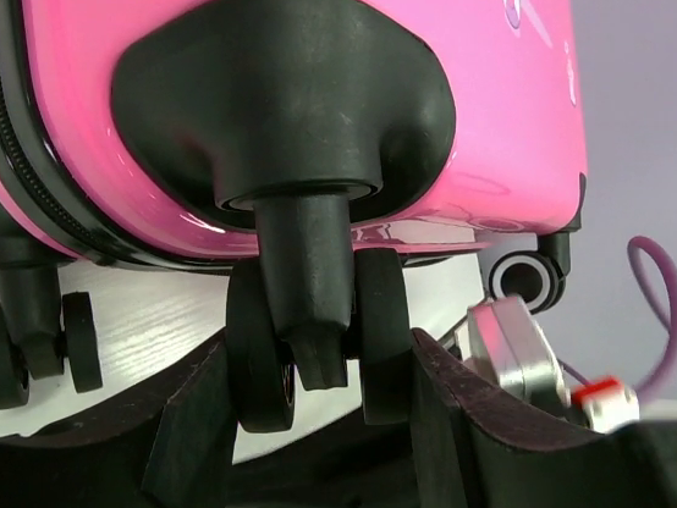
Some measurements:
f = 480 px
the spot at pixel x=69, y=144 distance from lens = 11.2 cm
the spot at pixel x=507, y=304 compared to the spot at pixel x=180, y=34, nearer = The spot at pixel x=180, y=34
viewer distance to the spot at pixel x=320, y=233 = 11.1 cm
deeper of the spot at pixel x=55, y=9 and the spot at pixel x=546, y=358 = The spot at pixel x=546, y=358
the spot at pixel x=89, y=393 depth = 29.4 cm
